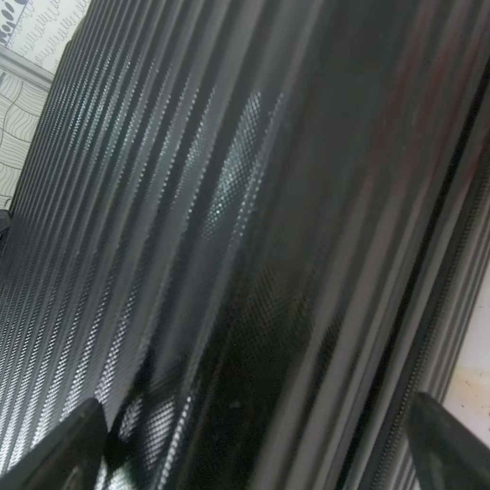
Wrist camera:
Along the approach vector, what's the offset from the TCP to the suitcase near [274, 154]? Tell me briefly.

0.7 inches more.

Looking through the gripper camera, what's the vertical distance between the gripper's aim line and the suitcase near [274, 154]? Answer in a sentence.

Jog 2.7 inches up.

From the jaws, how far left or right is the suitcase near [274, 154]? Tell me briefly.

Best guess: 0.2 inches to the right.

